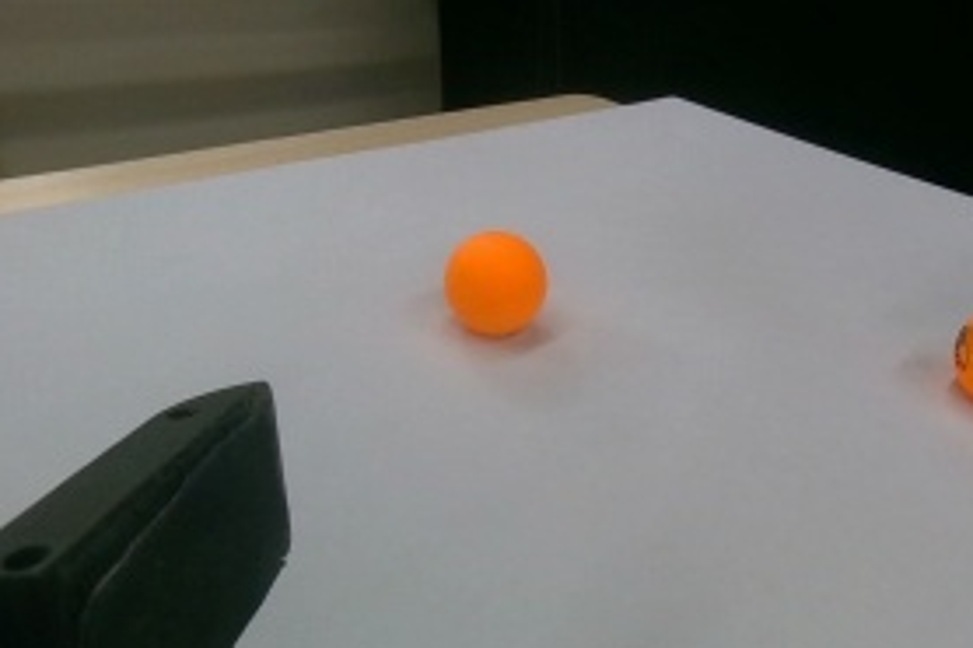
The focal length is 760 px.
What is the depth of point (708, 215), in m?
0.42
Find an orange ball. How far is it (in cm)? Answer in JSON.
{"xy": [495, 267], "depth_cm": 27.8}
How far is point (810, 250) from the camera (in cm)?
40.0
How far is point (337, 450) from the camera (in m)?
0.23
